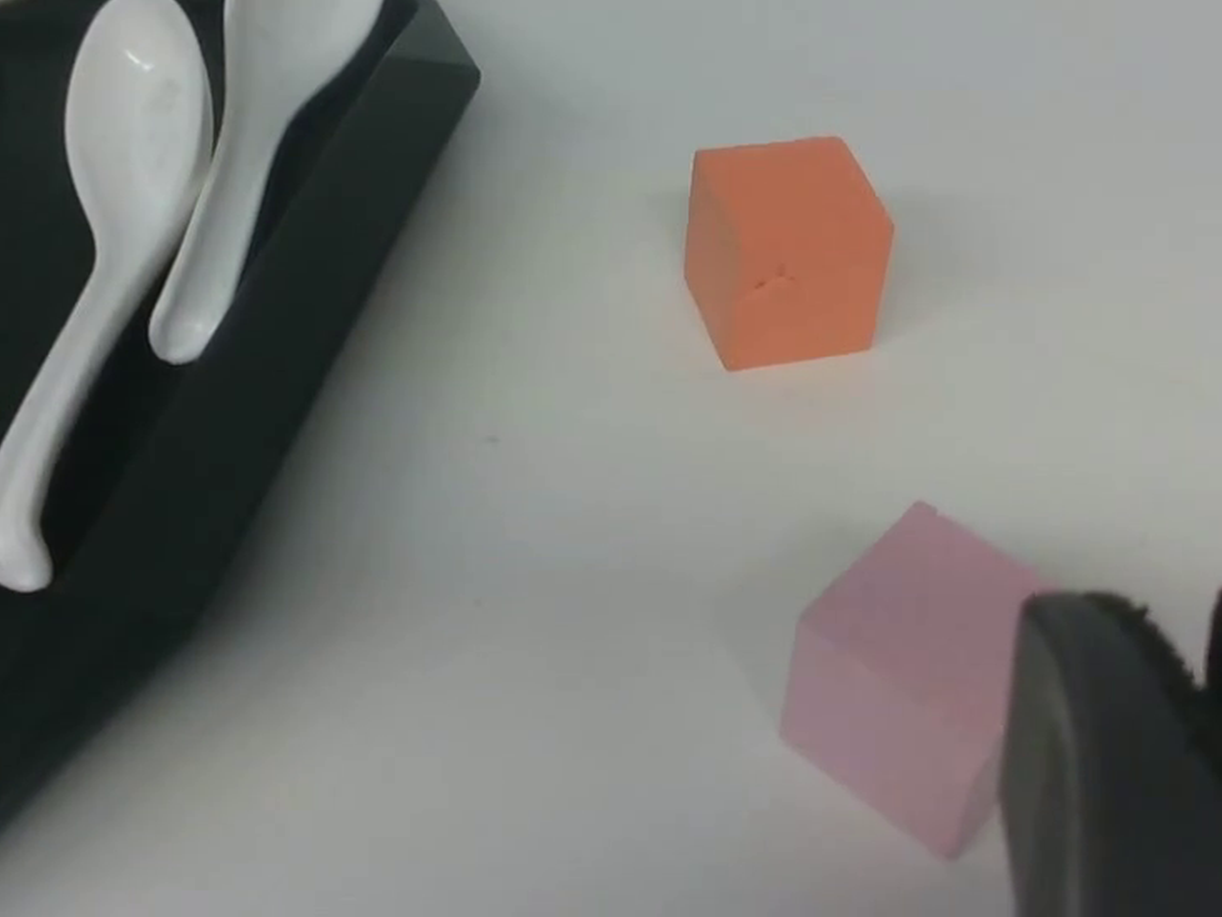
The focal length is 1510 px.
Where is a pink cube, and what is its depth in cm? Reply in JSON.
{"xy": [906, 677], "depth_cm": 22.2}
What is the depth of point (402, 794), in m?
0.245
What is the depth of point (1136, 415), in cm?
30.4
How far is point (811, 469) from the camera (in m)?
0.296
